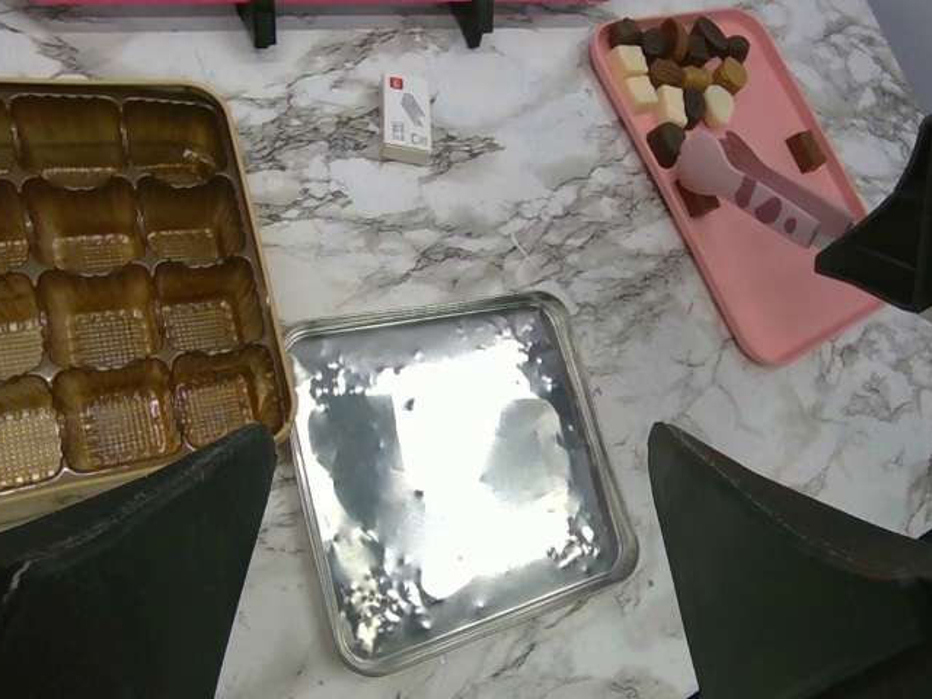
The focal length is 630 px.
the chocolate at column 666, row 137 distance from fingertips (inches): 16.4
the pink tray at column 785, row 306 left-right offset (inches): 9.9 to the right
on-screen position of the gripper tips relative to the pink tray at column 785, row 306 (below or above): below
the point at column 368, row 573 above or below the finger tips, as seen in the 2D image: below
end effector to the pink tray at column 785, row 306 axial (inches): 10.9
